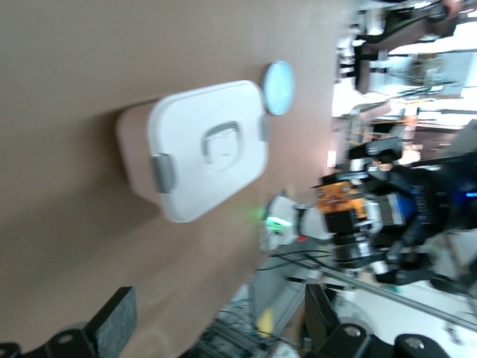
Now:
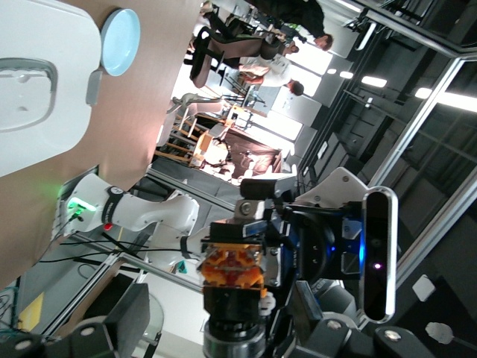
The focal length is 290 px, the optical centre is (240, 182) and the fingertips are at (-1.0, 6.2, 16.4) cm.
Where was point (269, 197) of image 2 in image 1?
[364, 155]
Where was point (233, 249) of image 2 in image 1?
[330, 188]
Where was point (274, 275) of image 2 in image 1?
[391, 216]
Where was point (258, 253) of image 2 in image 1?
[350, 189]
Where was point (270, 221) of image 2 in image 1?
[367, 172]
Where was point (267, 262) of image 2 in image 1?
[381, 205]
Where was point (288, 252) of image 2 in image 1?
[406, 199]
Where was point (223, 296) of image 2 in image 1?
[330, 218]
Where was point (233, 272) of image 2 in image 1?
[333, 202]
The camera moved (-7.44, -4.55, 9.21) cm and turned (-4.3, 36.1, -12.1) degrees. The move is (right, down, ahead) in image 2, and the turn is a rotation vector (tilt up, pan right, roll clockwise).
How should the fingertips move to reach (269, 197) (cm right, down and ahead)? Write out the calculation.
In image 1: (364, 155)
Lens distortion: small
Without the rotation = (364, 155) rotated by (4.3, -36.1, 12.1) degrees = (180, 141)
Shift in x = 180 - 269 = -89 px
Pixels from centre = 180 - 240 = -60 px
Depth = (focal length · move right - pixels from centre · move ahead) / shift = (290 · (-7.44) - (-60) · 9.21) / (-89) = (-2157.6 - (-552.6)) / (-89) = -1605 / (-89) = 18.0 cm
Right of the camera = (x - centre x) · depth / focal length = (269 - 240) · 18.0 / 290 = 1.8 cm
Down from the camera = (y - centre y) · depth / focal length = (197 - 182) · 18.0 / 290 = 0.9 cm
Offset = (right, down, depth) - fingertips = (1.8, 0.9, 18.0) - (-1.0, 6.2, 16.4) = (2.8, -5.3, 1.6) cm
Between the fingers? no
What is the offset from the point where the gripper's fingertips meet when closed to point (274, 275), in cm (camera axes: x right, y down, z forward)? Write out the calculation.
In image 1: (391, 216)
Lens distortion: small
Without the rotation = (391, 216) rotated by (4.3, -36.1, 12.1) degrees = (190, 200)
Shift in x = 190 - 274 = -84 px
Pixels from centre = 190 - 240 = -50 px
Depth = (focal length · move right - pixels from centre · move ahead) / shift = (290 · (-7.44) - (-50) · 9.21) / (-84) = (-2157.6 - (-460.5)) / (-84) = -1697.1 / (-84) = 20.2 cm
Right of the camera = (x - centre x) · depth / focal length = (274 - 240) · 20.2 / 290 = 2.4 cm
Down from the camera = (y - centre y) · depth / focal length = (275 - 182) · 20.2 / 290 = 6.5 cm
Offset = (right, down, depth) - fingertips = (2.4, 6.5, 20.2) - (-1.0, 6.2, 16.4) = (3.4, 0.3, 3.8) cm
Between the fingers? no
